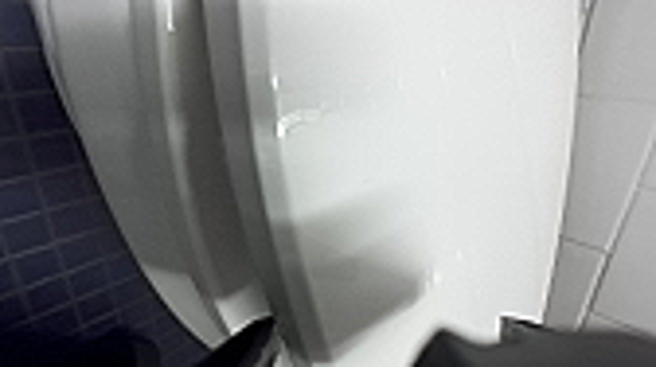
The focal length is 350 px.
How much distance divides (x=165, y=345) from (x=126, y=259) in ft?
0.688

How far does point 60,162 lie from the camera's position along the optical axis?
478mm

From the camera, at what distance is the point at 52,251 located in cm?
49.7

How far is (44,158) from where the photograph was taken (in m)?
0.465

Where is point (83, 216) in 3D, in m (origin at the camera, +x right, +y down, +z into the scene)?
(-0.355, 0.035, 0.516)

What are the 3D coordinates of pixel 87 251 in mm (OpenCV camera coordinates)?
(-360, 89, 532)

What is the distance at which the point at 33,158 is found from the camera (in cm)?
45.5

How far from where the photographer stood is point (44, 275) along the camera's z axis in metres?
0.496

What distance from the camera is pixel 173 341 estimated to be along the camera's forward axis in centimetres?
68.6

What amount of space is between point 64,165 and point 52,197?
46 millimetres

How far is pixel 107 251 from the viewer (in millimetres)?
553

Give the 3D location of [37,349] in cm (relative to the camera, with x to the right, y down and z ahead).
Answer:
(-42.0, 23.0, 51.0)

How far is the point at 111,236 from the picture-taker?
55.2 cm

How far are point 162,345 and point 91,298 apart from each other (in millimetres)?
182

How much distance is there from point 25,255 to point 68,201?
3.48 inches

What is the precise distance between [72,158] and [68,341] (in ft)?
0.948

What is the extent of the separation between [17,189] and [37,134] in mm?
76

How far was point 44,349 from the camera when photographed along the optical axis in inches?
20.40
